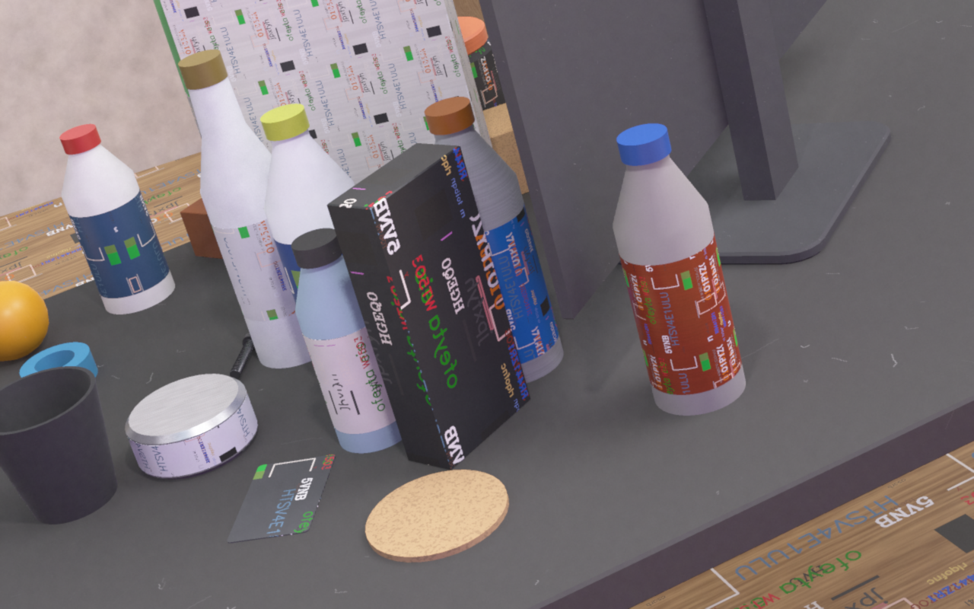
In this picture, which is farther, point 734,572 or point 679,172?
point 734,572

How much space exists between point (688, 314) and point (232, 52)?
0.42 meters

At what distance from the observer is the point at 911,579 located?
1852 mm

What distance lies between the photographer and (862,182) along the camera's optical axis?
1289 millimetres

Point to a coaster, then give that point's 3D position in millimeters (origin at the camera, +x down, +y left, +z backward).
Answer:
[437,515], at (125, 30, -1035)

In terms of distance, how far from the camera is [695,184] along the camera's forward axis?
1348 millimetres

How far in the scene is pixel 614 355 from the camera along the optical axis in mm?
1161

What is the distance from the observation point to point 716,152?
1392 mm

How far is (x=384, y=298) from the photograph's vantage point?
3.405 feet

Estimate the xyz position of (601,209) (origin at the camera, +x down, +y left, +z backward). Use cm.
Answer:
(-6.0, -7.2, -109.8)

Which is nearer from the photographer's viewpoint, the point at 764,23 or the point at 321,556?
the point at 321,556

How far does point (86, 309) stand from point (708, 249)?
63.2cm

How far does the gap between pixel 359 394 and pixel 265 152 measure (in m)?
0.21

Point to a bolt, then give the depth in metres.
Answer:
(243,356), 1.281 metres

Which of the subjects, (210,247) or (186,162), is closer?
(210,247)

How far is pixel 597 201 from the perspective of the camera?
109.3cm

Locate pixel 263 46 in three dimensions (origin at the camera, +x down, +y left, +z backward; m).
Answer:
(-0.185, 0.160, -1.253)

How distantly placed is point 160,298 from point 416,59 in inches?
12.93

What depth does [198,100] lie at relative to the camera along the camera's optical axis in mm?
1193
